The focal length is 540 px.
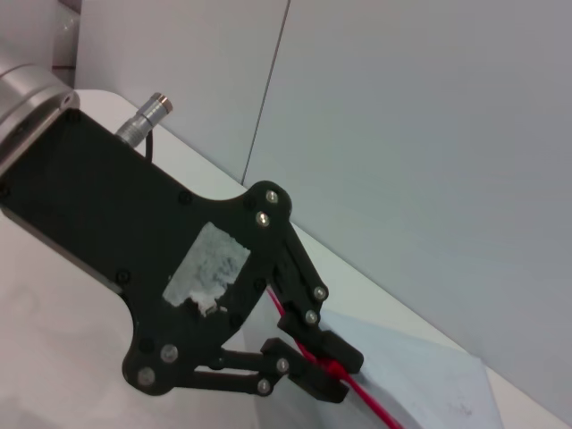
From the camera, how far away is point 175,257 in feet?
0.607

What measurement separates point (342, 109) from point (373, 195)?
8.7cm

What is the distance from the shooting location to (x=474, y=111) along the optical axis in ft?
1.407

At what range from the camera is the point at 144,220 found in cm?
18.5

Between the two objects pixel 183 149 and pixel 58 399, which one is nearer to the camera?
pixel 58 399

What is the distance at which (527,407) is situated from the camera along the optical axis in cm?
42.4

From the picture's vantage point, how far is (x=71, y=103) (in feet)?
0.609

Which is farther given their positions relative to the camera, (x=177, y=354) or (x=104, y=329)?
(x=104, y=329)

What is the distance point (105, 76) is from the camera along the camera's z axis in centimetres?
79.7

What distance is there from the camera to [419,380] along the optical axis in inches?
16.23

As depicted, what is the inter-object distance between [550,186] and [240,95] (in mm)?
343

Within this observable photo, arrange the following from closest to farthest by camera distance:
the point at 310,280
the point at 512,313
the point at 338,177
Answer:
the point at 310,280 → the point at 512,313 → the point at 338,177

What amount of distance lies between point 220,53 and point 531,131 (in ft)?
1.178

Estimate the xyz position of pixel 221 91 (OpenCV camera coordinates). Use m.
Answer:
(-0.082, -0.144, 0.631)

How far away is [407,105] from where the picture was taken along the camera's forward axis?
1.536ft

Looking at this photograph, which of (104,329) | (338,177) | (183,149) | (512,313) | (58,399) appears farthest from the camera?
(183,149)

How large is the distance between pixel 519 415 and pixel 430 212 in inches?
6.80

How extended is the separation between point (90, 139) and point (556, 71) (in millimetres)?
330

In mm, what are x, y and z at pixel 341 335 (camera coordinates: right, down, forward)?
(40, 96, 433)

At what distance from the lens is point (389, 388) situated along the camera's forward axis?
1.285 feet

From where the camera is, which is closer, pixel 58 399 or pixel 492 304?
pixel 58 399

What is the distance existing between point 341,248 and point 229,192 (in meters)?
0.145

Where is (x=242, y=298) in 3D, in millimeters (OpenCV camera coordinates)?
(-17, 29, 190)
